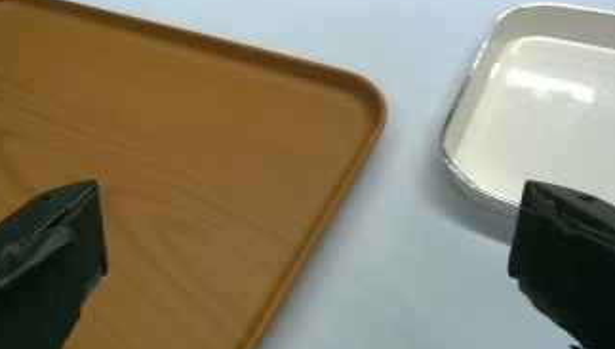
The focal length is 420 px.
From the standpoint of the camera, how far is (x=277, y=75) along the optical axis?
0.25 m

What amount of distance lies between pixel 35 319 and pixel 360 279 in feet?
0.42

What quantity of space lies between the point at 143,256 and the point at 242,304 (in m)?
0.05

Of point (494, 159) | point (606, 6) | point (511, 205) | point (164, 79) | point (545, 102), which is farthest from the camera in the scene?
point (606, 6)

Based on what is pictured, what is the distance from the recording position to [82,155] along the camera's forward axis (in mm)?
219

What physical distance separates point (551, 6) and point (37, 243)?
0.28 meters

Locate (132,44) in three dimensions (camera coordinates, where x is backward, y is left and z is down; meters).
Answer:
(-0.283, 0.125, -0.092)

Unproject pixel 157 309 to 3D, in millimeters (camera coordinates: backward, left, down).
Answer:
(-162, 61, 55)

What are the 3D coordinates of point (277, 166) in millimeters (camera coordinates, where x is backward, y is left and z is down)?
(-205, 16, -4)

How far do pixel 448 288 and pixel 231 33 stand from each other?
8.54 inches

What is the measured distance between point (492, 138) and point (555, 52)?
0.08 metres

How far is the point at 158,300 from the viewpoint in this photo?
16.5cm

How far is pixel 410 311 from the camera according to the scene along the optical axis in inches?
6.34

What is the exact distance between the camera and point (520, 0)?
0.29m

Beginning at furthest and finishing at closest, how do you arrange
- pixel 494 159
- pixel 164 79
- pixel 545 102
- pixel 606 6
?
1. pixel 606 6
2. pixel 164 79
3. pixel 545 102
4. pixel 494 159

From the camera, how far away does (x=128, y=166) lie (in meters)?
0.21

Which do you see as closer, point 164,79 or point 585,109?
point 585,109

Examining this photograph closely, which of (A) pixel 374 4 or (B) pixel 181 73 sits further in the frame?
(A) pixel 374 4

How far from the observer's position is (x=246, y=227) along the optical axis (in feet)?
0.60

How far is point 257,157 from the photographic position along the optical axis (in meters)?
0.21

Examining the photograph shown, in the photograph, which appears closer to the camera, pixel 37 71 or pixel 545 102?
pixel 545 102

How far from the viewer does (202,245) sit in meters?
0.18

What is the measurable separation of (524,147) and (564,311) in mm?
145
